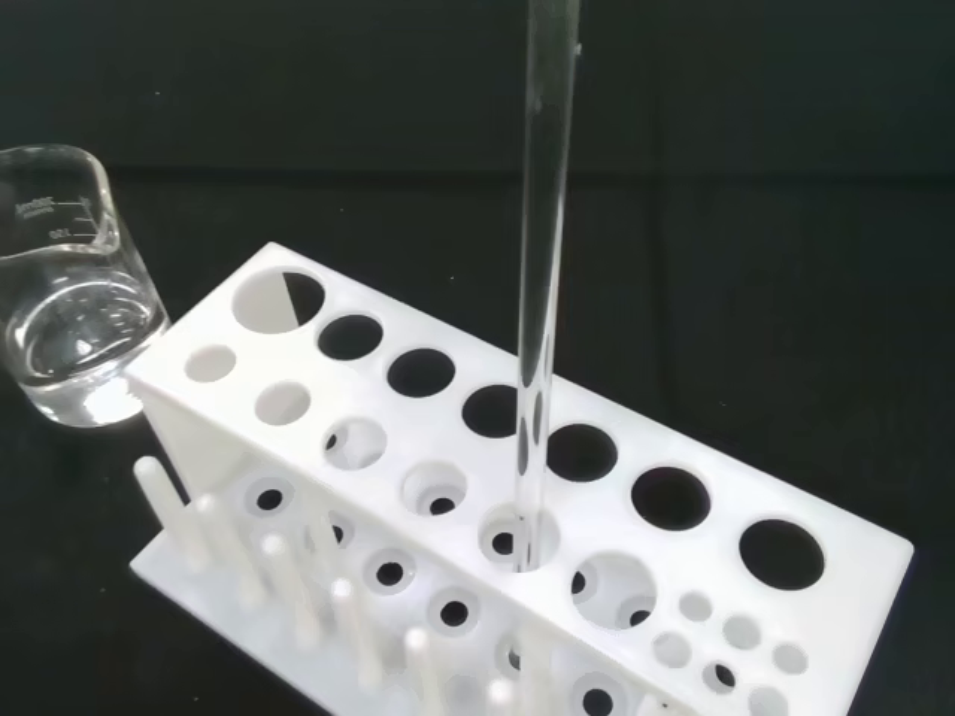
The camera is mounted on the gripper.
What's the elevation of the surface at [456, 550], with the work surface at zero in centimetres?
9.0
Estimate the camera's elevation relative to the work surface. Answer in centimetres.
30.8
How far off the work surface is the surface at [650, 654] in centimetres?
9.0
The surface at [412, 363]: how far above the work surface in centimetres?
8.2
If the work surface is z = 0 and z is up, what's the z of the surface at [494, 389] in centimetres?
8.6
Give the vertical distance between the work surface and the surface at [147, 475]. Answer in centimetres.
6.9
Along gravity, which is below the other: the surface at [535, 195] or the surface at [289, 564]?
surface at [289, 564]
